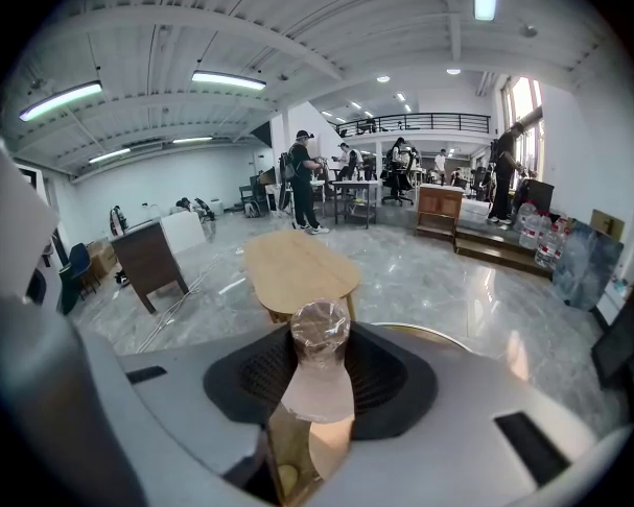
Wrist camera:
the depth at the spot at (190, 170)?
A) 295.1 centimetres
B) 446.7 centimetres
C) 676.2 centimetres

B

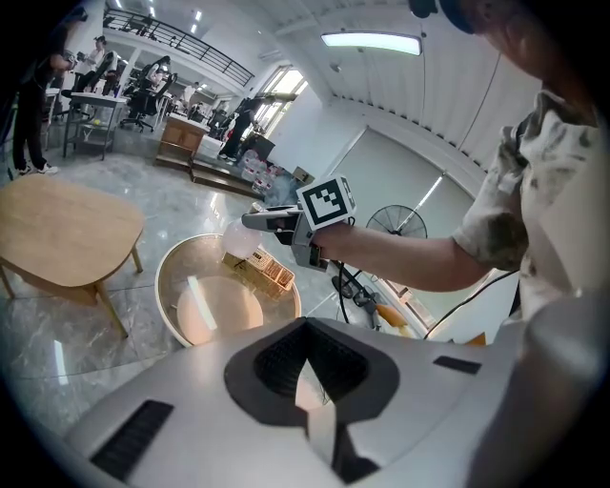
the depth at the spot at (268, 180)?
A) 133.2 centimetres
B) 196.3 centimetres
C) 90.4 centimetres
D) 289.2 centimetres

D

